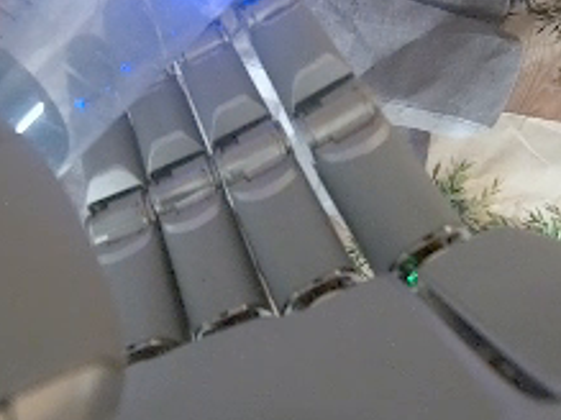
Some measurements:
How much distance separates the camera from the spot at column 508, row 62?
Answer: Approx. 0.461 m.
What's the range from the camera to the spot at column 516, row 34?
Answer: Approx. 0.461 m.
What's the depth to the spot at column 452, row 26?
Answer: Approx. 0.494 m.
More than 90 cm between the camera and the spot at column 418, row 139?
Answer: No.
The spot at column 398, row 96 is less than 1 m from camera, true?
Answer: Yes.
